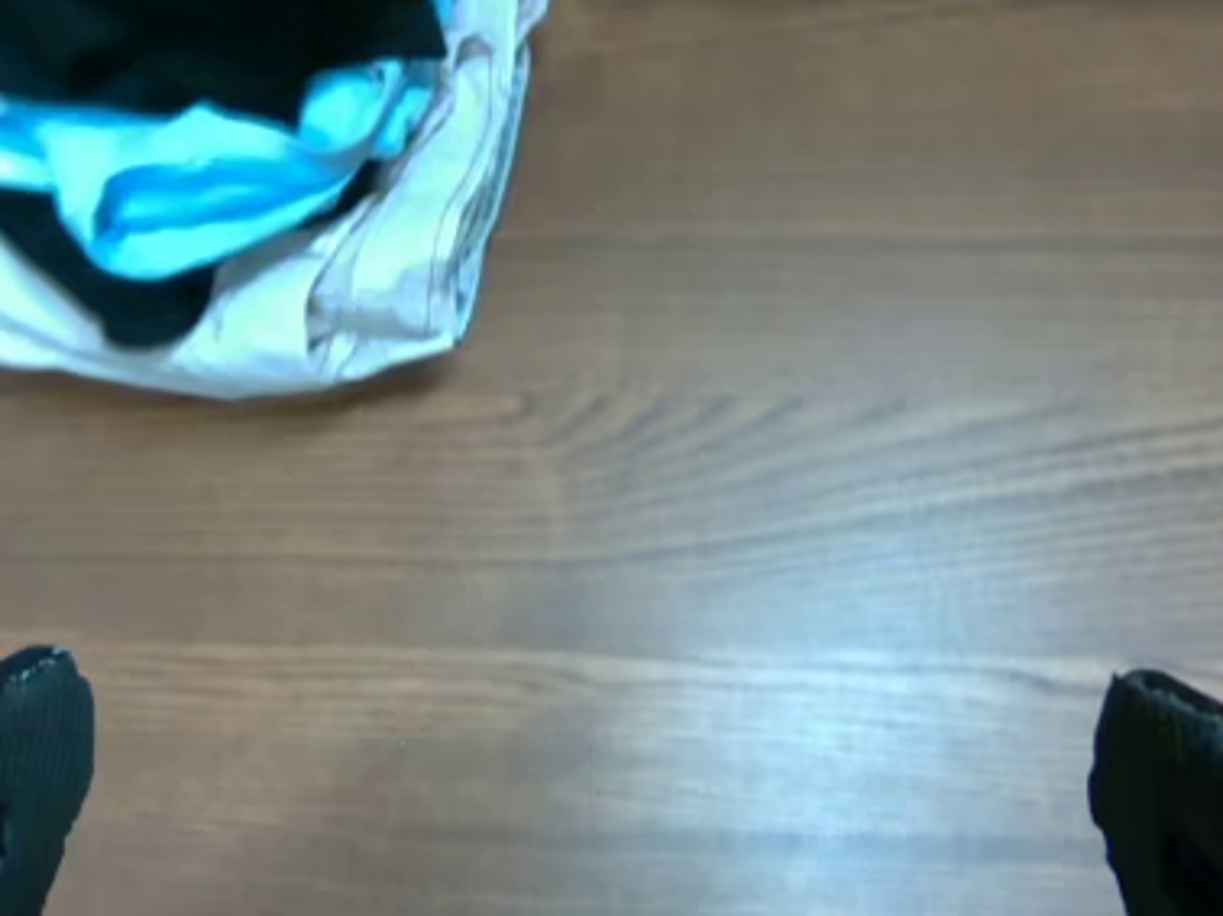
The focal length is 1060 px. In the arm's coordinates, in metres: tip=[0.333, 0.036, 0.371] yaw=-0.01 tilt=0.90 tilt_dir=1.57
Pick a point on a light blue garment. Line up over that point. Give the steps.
Light blue garment: pixel (189, 186)
Spot straight below the gripper: (606, 804)
Offset right in the picture ≈ -0.156 m
Offset up in the picture ≈ 0.206 m
Picture right, in the arm's axes = (cos(yaw), sin(yaw)) = (cos(-0.01), sin(-0.01)) = (1.000, -0.010)
Picture up, in the arm's axes = (-sin(yaw), cos(yaw)) = (0.010, 1.000)
Move = offset right · picture right + offset up · picture up = -0.156 · (1.000, -0.010) + 0.206 · (0.010, 1.000) = (-0.154, 0.208) m
Goal = tip + move = (0.333, 0.036) + (-0.154, 0.208) = (0.179, 0.244) m
Distance to move = √((-0.154)² + 0.208²) = 0.259 m
Already lined up (within 0.02 m)? 0.259 ≥ 0.02, so no
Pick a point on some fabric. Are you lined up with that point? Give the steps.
Fabric: pixel (347, 299)
Spot straight below the gripper: (606, 804)
Offset right in the picture ≈ -0.108 m
Offset up in the picture ≈ 0.188 m
Picture right, in the arm's axes = (cos(yaw), sin(yaw)) = (cos(-0.01), sin(-0.01)) = (1.000, -0.010)
Picture up, in the arm's axes = (-sin(yaw), cos(yaw)) = (0.010, 1.000)
Move = offset right · picture right + offset up · picture up = -0.108 · (1.000, -0.010) + 0.188 · (0.010, 1.000) = (-0.106, 0.189) m
Goal = tip + move = (0.333, 0.036) + (-0.106, 0.189) = (0.227, 0.225) m
Distance to move = √((-0.106)² + 0.189²) = 0.217 m
Lined up (within 0.02 m)? 0.217 ≥ 0.02, so no
